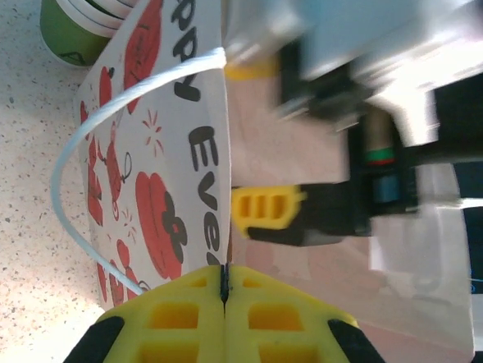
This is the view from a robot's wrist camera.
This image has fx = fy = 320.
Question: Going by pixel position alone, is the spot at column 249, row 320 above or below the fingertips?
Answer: In the image, the spot at column 249, row 320 is below the fingertips.

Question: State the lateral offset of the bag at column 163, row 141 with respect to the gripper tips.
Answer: Around 2.9 centimeters left.

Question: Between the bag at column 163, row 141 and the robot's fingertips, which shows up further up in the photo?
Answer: The bag at column 163, row 141 is further up in the photo.

